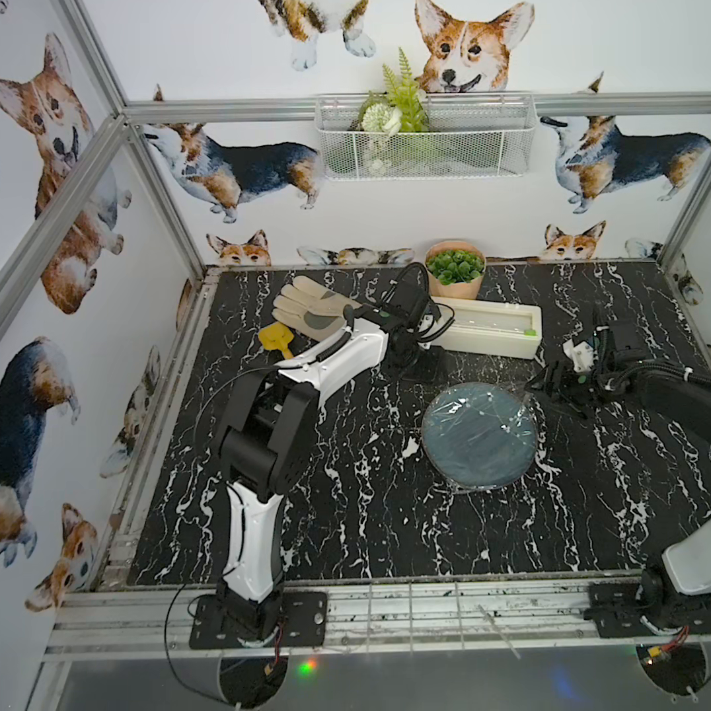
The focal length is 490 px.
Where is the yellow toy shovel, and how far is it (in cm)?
(275, 336), 108.9 cm
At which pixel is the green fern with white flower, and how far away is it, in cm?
(398, 107), 83.4 cm
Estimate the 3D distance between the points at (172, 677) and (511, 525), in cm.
54.6
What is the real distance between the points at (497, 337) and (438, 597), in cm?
48.2
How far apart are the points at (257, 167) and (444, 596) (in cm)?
89.3
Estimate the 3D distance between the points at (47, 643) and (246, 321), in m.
0.638
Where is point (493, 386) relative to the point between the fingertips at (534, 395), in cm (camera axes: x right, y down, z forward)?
-7.1, -0.9, 4.5
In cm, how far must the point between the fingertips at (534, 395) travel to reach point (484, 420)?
10.7
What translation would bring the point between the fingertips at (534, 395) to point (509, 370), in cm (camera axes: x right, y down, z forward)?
-2.5, -3.4, 11.0
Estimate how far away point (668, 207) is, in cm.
115.3
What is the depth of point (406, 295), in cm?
78.9
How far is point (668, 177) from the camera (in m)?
1.102
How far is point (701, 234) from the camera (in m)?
1.163
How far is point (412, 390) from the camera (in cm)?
101.5
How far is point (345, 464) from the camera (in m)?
0.916
